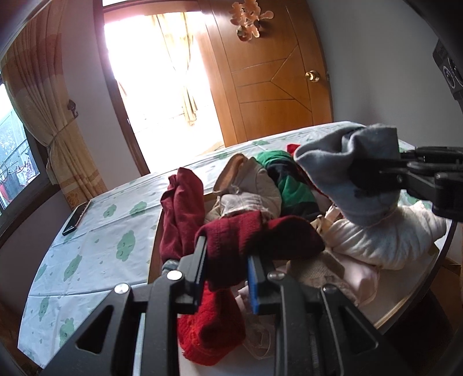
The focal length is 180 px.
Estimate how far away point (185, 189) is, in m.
0.220
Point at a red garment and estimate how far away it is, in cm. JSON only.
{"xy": [182, 201], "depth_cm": 20.5}
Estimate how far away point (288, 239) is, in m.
0.122
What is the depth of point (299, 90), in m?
0.768
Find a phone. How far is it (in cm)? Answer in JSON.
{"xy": [77, 213], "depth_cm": 43.3}
